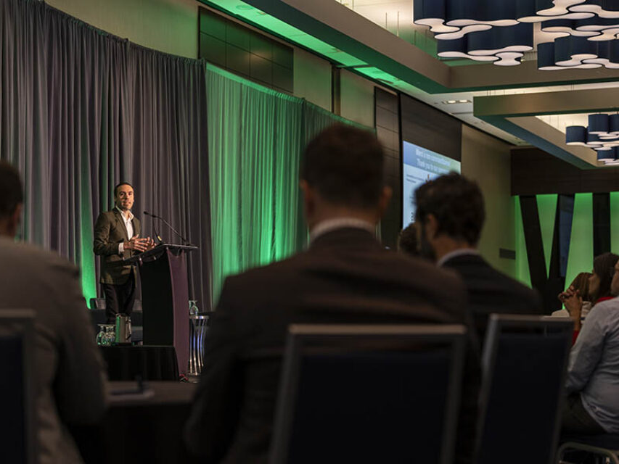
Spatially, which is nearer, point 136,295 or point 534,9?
point 534,9

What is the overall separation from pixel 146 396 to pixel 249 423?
0.64 metres

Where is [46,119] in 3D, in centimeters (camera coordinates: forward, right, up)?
(810, -226, 96)

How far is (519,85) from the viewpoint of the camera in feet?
39.5

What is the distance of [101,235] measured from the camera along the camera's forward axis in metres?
7.23

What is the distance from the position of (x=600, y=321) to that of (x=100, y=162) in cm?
634

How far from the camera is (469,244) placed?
245 cm

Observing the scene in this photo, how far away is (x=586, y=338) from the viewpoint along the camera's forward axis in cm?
339

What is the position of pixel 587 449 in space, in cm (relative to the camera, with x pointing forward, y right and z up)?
(331, 97, -76)

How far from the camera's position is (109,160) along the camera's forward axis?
8906 millimetres

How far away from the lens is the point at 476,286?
2377 mm

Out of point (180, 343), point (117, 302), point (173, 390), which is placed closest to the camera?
point (173, 390)

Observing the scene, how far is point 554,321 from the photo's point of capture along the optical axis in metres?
2.22

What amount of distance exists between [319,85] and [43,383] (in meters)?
11.7

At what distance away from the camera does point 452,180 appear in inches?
95.7

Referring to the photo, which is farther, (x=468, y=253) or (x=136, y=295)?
(x=136, y=295)

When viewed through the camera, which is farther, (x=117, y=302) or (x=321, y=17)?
(x=321, y=17)

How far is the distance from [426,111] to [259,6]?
7.92 meters

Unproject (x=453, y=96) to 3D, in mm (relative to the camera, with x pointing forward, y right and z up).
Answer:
(15713, 2402, 2251)

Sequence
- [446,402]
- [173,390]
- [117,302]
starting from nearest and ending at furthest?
1. [446,402]
2. [173,390]
3. [117,302]

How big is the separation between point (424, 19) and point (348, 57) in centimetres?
526

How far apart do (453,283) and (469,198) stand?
0.78 metres

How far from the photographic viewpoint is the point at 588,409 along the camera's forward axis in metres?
3.39
